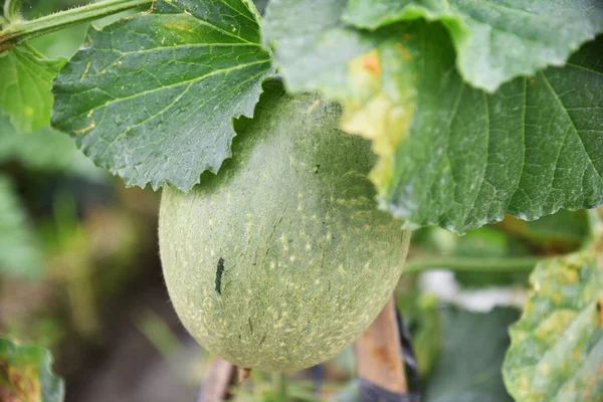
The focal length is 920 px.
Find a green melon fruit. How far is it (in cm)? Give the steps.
Location: (281, 241)
Opposite edges: (247, 366), (320, 101)
Span in pixels = √((320 − 247)² + (366 − 101)²) = 275 px
True span ≈ 14.8 cm
Distance = focal length × true span ÷ span in pixels = 920 × 14.8 ÷ 275 = 49.5 cm
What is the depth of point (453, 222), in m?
0.461
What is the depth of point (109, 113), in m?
0.501
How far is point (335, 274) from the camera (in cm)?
49.3
